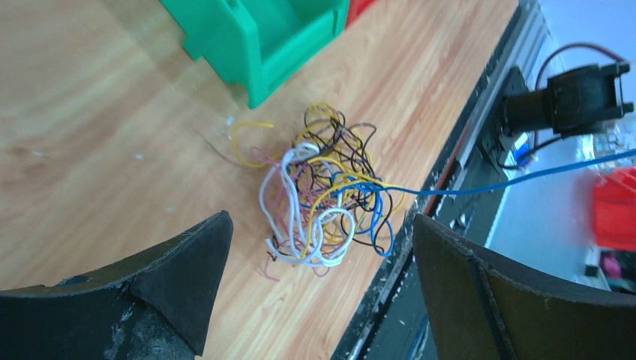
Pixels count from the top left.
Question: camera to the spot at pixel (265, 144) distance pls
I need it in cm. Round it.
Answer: about 27 centimeters

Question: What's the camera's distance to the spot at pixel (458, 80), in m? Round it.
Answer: about 0.46 meters

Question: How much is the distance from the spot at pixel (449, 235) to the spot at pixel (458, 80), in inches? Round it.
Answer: about 16 inches

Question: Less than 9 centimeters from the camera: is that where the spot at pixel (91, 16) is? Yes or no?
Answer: no

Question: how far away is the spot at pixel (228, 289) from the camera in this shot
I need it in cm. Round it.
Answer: about 25 centimeters

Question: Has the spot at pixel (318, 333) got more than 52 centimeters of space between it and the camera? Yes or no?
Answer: no

